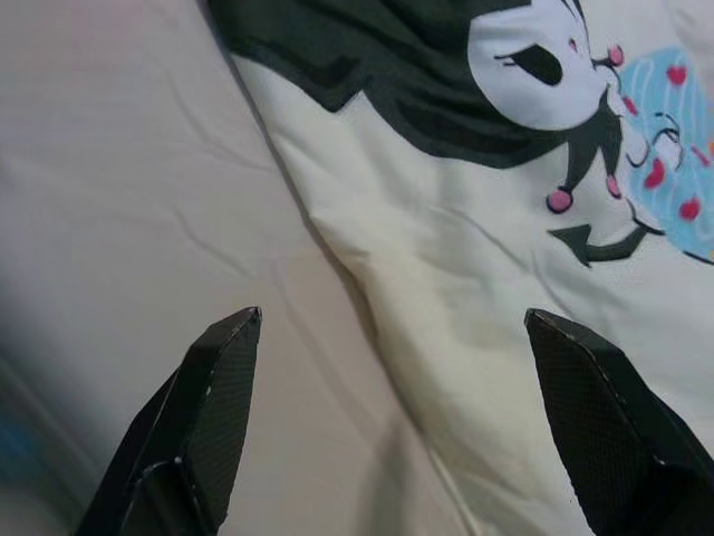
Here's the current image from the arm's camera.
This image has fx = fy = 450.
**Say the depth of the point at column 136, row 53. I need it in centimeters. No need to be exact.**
17 centimeters.

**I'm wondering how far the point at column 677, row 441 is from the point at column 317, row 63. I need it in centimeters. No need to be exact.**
17 centimeters.

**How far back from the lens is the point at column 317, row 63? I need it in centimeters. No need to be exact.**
18 centimeters.

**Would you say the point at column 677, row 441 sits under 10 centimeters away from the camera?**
Yep.

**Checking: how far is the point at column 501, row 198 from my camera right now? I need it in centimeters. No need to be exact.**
18 centimeters.

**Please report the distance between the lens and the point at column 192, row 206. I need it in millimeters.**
162 millimeters.

